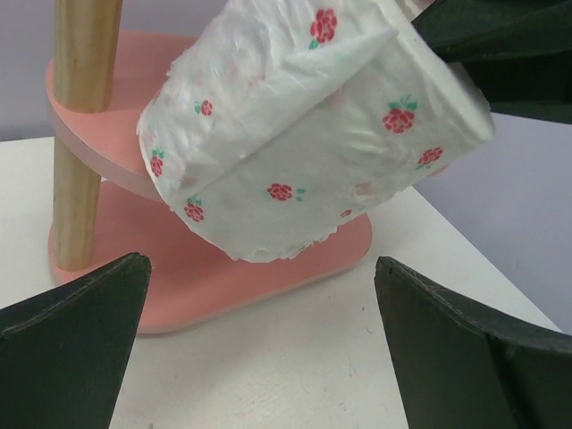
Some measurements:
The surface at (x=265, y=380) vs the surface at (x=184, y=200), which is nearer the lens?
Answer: The surface at (x=184, y=200).
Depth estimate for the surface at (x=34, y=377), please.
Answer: 7.8 centimeters.
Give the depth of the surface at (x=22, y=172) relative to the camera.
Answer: 39.7 centimeters.
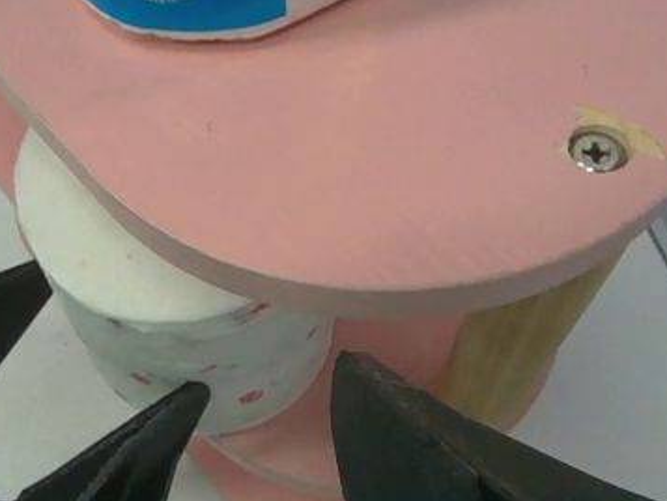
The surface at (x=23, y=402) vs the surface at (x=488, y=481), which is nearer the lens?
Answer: The surface at (x=488, y=481).
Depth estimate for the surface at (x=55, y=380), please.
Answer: 53.5 centimeters.
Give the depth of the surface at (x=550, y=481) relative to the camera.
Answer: 9.1 centimeters.
